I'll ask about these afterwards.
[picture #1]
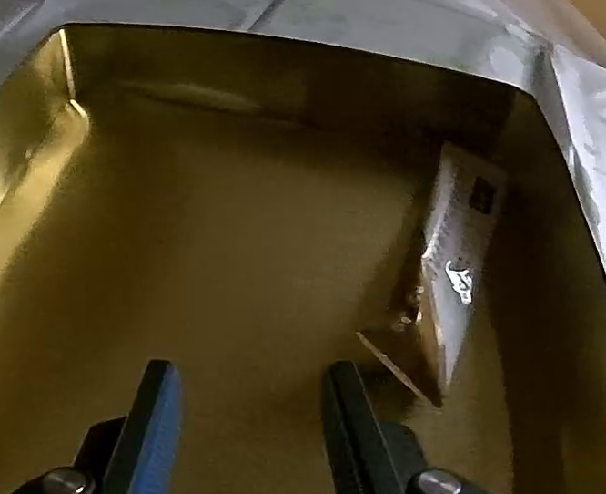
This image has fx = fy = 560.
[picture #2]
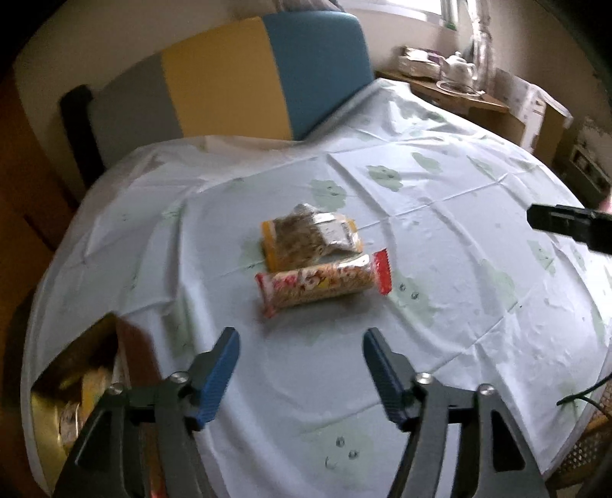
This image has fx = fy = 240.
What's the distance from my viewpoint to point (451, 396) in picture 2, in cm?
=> I'd estimate 6.3 centimeters.
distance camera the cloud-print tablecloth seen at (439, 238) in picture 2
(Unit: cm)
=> 23.4 centimeters.
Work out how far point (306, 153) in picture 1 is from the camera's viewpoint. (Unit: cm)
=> Somewhere near 30.2 centimeters.
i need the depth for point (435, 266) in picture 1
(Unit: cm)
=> I'd say 24.0 centimeters.
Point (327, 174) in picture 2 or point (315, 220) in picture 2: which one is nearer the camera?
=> The nearer one is point (315, 220) in picture 2.
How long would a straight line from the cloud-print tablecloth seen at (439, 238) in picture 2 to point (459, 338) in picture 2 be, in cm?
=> Best guess: 11.8 centimeters.
